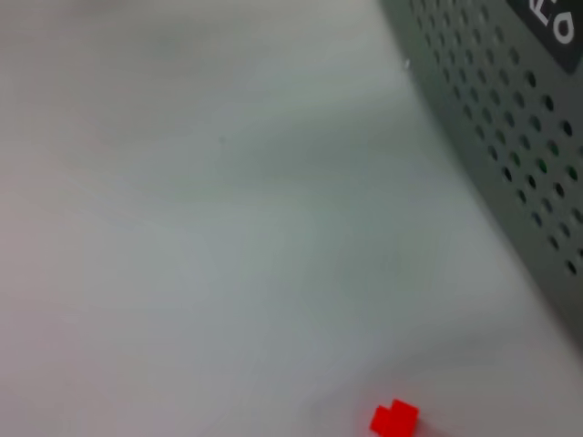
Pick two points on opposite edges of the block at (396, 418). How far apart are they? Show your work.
Actual span: about 1.6 cm
Opposite edges: (372, 418), (417, 418)
Span in the image = 417 - 372 = 45 px
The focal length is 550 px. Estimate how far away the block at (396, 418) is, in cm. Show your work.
Distance = focal length * actual span / span in the image = 550 * 1.6 / 45 = 19.6 cm
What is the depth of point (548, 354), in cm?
22.0
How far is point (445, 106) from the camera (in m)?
0.245
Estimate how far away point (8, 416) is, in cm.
21.9
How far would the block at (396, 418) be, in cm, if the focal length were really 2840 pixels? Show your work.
Distance = focal length * actual span / span in the image = 2840 * 1.6 / 45 = 101.0 cm
